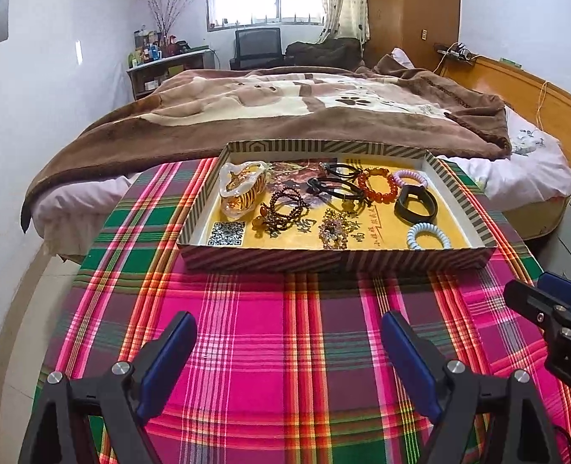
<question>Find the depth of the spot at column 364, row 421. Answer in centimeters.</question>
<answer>13.8 centimeters</answer>
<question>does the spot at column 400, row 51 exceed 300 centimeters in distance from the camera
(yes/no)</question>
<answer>no</answer>
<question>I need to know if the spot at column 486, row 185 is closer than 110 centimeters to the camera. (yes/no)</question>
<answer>yes</answer>
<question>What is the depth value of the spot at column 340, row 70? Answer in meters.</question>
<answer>1.561 meters</answer>
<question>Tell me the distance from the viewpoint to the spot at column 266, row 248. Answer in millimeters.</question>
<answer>216 millimeters</answer>
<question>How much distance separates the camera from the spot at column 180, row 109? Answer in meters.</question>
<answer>0.684 meters</answer>
